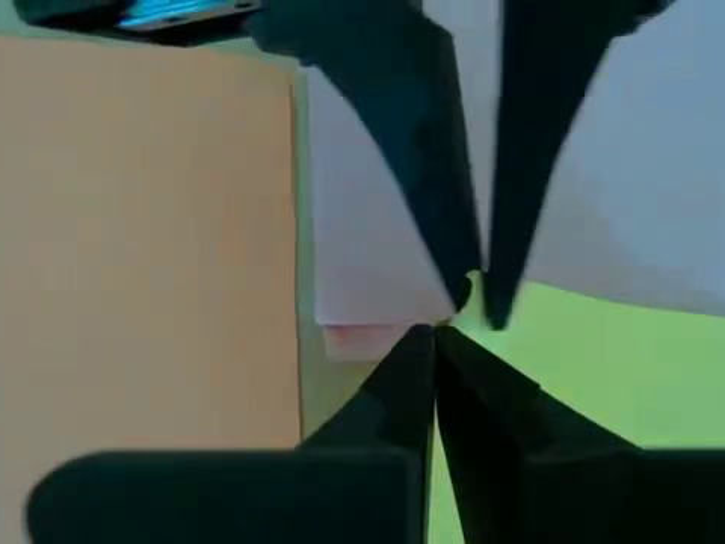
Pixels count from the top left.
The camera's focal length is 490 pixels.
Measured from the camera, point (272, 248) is 200 mm away.
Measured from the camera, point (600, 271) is 228 mm away.
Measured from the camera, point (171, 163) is 197 mm away.
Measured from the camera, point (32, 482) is 168 mm away.
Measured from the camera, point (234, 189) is 201 mm away.
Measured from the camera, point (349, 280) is 203 mm away.
